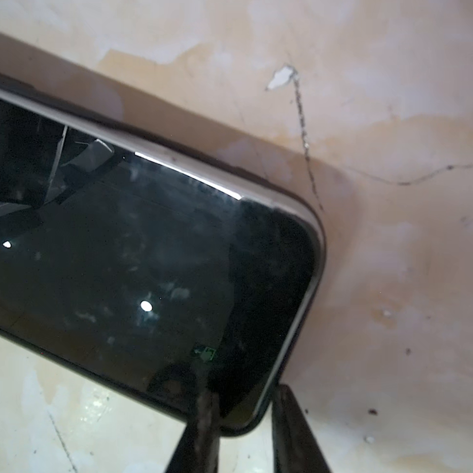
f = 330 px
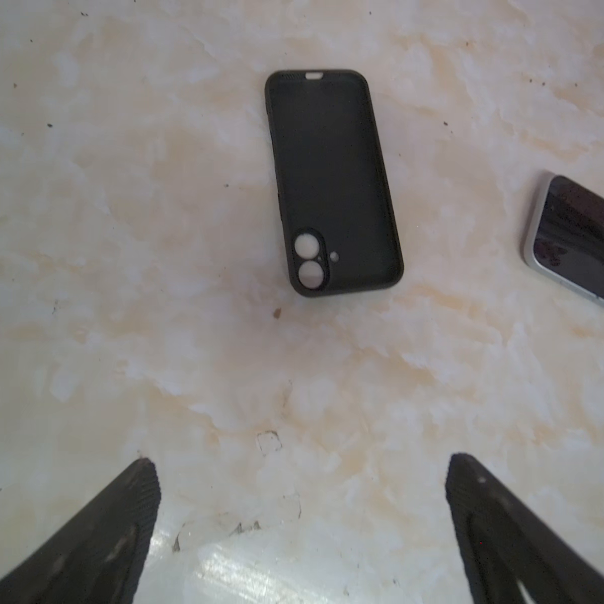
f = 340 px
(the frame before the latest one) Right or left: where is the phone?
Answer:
left
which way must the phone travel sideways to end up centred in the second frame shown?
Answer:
left
